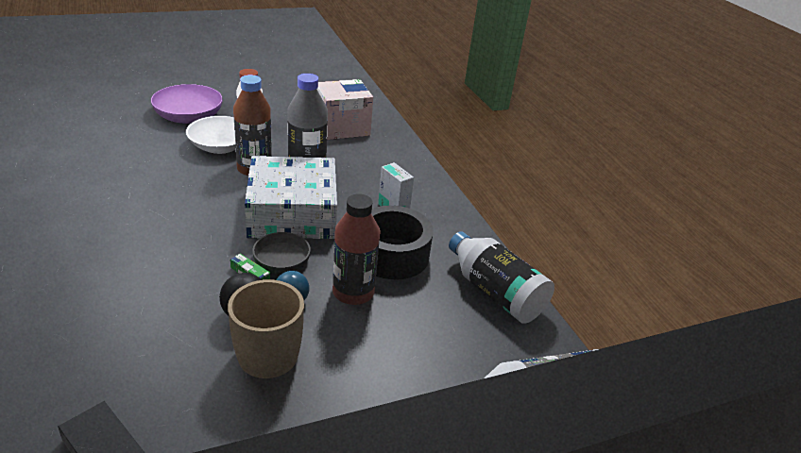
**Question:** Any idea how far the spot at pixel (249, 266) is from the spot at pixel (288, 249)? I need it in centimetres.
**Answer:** About 7.1 centimeters.

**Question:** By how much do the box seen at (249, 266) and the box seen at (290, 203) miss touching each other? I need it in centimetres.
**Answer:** About 5.2 centimeters.

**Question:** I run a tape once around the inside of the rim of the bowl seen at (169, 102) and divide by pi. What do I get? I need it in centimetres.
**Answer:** About 11.8 centimeters.

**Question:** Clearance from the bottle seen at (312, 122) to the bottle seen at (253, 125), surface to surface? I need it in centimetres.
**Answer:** About 2.9 centimeters.

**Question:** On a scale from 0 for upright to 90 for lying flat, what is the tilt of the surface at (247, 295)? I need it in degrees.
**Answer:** About 1°.

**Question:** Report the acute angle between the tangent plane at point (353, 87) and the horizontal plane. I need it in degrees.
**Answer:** About 0°.

